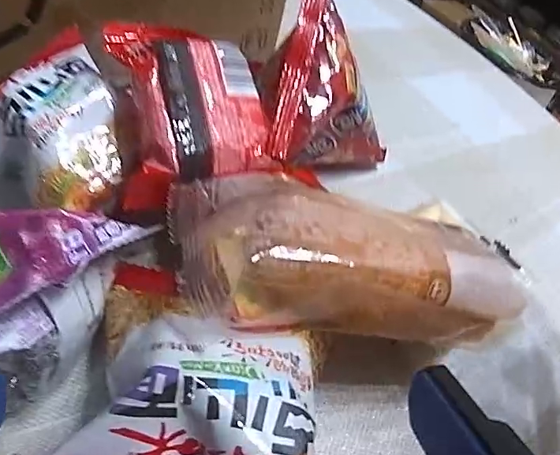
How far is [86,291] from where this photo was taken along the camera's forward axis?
161 mm

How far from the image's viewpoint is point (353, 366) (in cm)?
21.7

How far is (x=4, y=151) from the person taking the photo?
0.204 meters

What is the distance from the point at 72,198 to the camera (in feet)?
0.626

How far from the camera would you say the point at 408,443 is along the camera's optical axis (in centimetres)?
19.6

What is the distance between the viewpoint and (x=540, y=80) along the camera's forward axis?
4.292 feet

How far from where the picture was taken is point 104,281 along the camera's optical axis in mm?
170

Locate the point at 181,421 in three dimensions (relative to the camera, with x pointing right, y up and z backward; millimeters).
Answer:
(-29, -59, -136)

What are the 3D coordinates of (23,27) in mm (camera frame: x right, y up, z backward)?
(-159, 129, -257)

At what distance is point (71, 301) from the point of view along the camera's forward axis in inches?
6.09

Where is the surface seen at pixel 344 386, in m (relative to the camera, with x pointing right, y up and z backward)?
(0.030, -0.071, -0.208)

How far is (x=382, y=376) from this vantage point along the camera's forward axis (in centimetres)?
21.6
